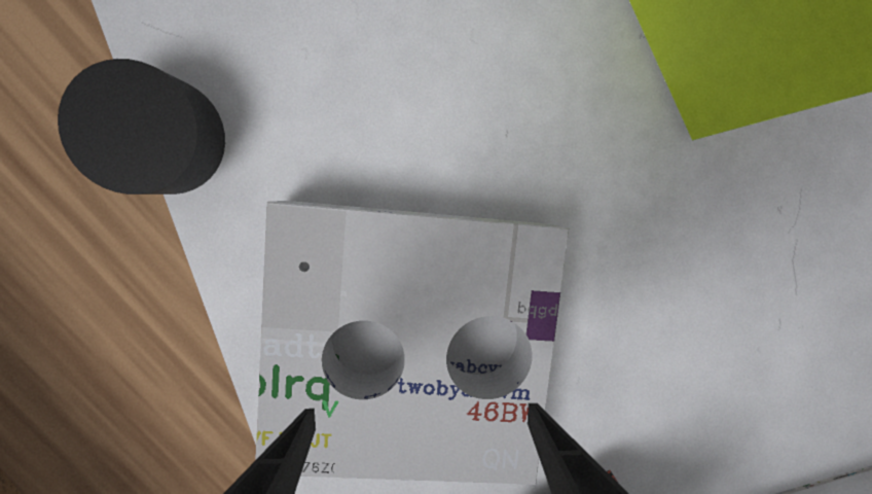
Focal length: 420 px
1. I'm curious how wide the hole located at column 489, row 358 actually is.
About 36 mm.
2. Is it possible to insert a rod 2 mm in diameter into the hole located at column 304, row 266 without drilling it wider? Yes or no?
Yes.
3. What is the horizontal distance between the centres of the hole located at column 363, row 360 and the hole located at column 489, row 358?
About 51 mm.
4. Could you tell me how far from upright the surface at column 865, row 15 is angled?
About 13°.
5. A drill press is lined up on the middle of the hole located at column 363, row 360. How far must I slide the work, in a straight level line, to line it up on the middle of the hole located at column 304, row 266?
About 44 mm.
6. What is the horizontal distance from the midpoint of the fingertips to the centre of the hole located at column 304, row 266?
About 63 mm.
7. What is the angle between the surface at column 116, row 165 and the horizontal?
About 0°.
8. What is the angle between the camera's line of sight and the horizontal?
About 82°.
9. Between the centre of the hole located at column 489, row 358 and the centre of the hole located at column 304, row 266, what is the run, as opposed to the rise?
About 83 mm.
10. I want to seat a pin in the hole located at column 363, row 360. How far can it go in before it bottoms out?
About 24 mm.
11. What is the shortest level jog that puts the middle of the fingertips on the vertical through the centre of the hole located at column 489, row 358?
About 30 mm.
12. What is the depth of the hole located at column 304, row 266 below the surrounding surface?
About 3 mm.
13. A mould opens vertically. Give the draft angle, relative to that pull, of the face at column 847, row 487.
About 0°.
